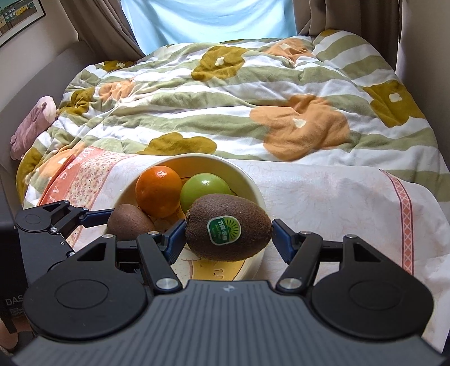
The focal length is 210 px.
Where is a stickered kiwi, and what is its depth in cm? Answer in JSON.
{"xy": [227, 228], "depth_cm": 11.8}
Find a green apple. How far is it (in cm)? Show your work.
Position in the image: (200, 184)
Opposite edges: (180, 198), (223, 180)
Span in the image = sqrt((223 - 180)^2 + (198 - 180)^2) = 47 px
Real span: about 5.1 cm
Distance from the camera = focal length * real span / span in the image = 210 * 5.1 / 47 = 22.8 cm
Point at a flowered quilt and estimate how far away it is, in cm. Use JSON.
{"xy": [324, 99], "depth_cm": 56.5}
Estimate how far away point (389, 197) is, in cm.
19.8
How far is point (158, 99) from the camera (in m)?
0.767
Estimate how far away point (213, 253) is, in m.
0.120
